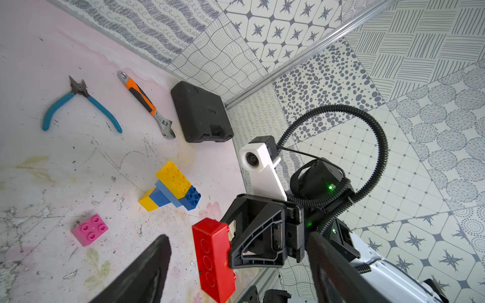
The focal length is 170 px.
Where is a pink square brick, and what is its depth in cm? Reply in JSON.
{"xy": [89, 229], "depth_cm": 26.5}
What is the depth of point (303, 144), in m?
0.734
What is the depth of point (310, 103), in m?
0.738
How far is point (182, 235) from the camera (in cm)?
41.8
